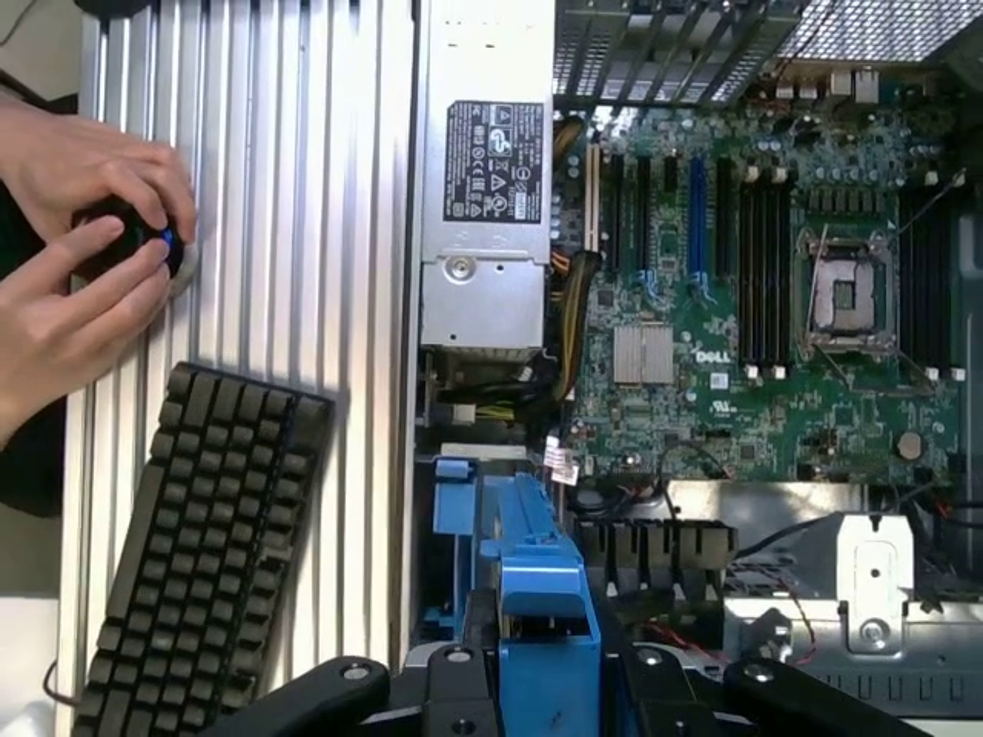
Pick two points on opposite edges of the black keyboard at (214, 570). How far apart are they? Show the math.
Physical size ≈ 11.8 cm
Edges: (124, 546), (280, 589)
Apparent size = sqrt((280 - 124)^2 + (589 - 546)^2) = 162 px
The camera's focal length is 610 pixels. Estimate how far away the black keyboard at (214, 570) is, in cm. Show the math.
Distance = focal length * physical size / apparent size = 610 * 11.8 / 162 = 44.4 cm
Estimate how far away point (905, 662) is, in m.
0.368
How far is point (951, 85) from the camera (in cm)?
44.8
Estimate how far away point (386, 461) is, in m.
0.475
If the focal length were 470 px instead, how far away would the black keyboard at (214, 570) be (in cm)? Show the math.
Distance = focal length * physical size / apparent size = 470 * 11.8 / 162 = 34.2 cm
